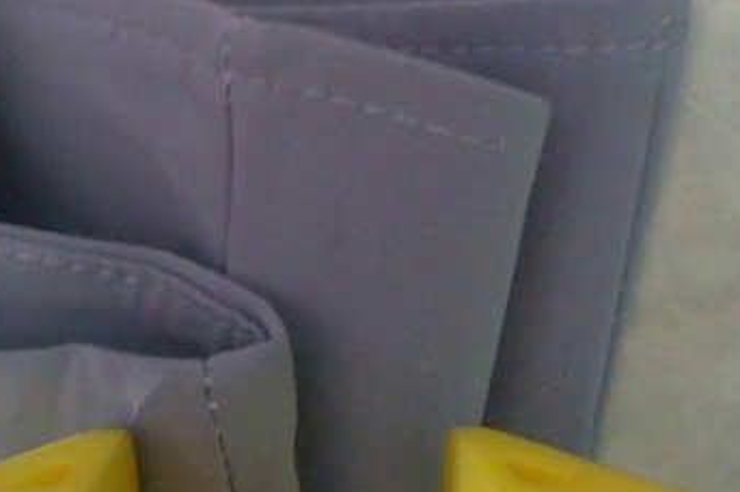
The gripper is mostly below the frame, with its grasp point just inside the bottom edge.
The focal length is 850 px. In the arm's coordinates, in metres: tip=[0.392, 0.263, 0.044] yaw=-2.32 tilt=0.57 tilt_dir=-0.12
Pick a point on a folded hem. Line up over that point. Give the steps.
Folded hem: at (370, 219)
Going straight down, the gripper lands at: (299, 461)
Offset right in the image ≈ 0.007 m
Offset up in the image ≈ 0.027 m
Image right, in the arm's axes = (cos(yaw), sin(yaw)) = (cos(-2.32), sin(-2.32)) = (-0.681, -0.732)
Image up, in the arm's axes = (-sin(yaw), cos(yaw)) = (0.732, -0.681)
Move = offset right · image right + offset up · image up = 0.007 · (-0.681, -0.732) + 0.027 · (0.732, -0.681) = (0.015, -0.024) m
Goal = tip + move = (0.392, 0.263) + (0.015, -0.024) = (0.407, 0.239) m
Length of the move = √(0.015² + (-0.024)²) = 0.028 m
Lined up to begin with (within 0.02 m)? 0.028 ≥ 0.02, so no
